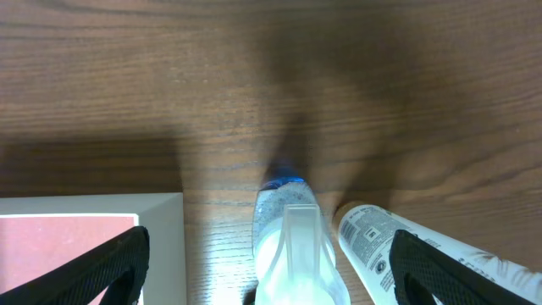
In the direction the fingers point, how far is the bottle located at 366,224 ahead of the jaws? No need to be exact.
9 cm.
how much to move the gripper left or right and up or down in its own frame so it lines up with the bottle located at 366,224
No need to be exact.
Go 7 cm to the right and 6 cm down.
